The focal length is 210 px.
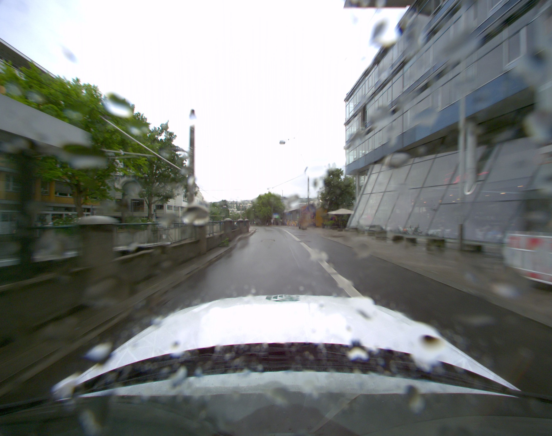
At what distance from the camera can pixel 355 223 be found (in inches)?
931

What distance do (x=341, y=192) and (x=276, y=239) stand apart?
25.6m

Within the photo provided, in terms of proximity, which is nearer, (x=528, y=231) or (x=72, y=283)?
(x=72, y=283)

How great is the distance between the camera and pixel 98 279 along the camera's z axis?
3402 millimetres

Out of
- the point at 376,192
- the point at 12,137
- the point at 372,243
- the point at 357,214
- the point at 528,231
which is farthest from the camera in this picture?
the point at 357,214

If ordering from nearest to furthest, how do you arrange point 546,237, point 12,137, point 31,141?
point 12,137, point 31,141, point 546,237

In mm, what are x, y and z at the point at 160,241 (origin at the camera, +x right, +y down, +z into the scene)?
(-3122, 623, 5376)

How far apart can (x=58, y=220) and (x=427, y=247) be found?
35.0 m

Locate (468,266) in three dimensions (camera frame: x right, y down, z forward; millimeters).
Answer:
(5383, 1413, 5901)

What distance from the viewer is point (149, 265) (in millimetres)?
4803

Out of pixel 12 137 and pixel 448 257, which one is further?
pixel 448 257

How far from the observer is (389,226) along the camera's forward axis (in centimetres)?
2234

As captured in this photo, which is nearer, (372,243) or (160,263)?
(160,263)

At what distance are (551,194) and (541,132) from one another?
1.35 meters

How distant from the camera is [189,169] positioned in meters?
8.06

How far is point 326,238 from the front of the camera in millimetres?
14831

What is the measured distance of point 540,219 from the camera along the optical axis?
413cm

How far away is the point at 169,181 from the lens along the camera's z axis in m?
37.3

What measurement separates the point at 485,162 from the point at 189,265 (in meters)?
17.2

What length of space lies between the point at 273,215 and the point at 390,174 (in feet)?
180

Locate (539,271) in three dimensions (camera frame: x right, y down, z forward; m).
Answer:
(5.13, 1.08, 4.08)

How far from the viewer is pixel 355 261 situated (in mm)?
7015

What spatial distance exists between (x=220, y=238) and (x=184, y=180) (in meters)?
32.6
